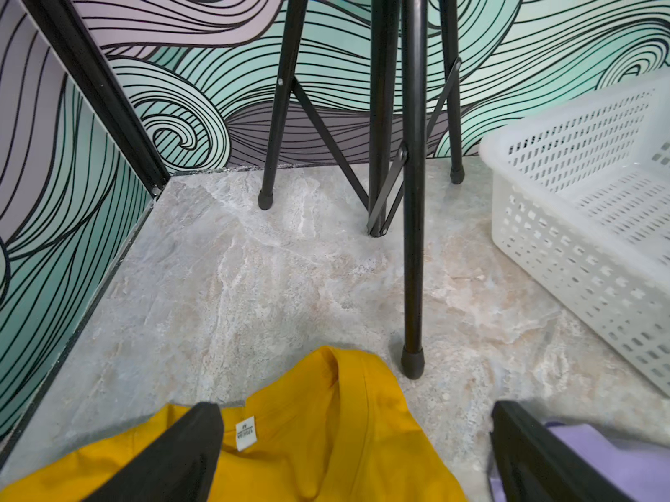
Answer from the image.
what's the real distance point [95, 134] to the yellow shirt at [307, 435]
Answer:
~0.418 m
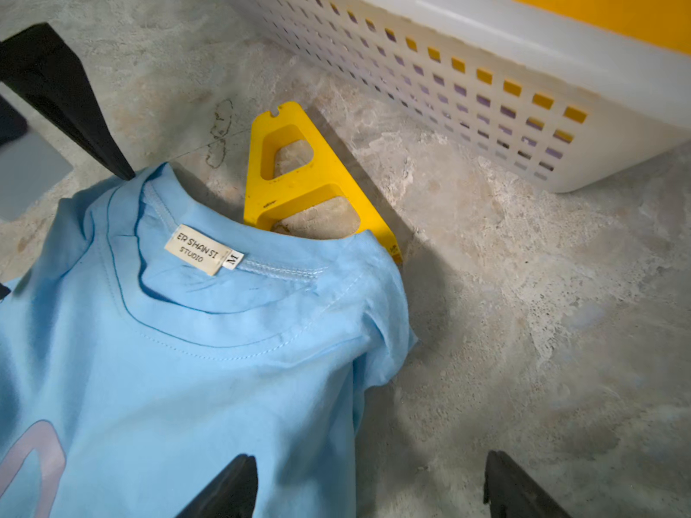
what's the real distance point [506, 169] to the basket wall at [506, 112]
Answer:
~0.049 m
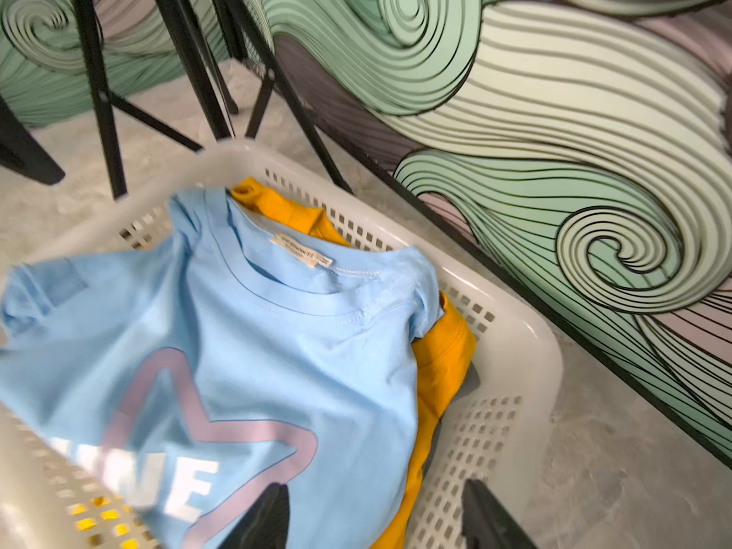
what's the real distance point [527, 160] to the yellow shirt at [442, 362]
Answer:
~0.207 m
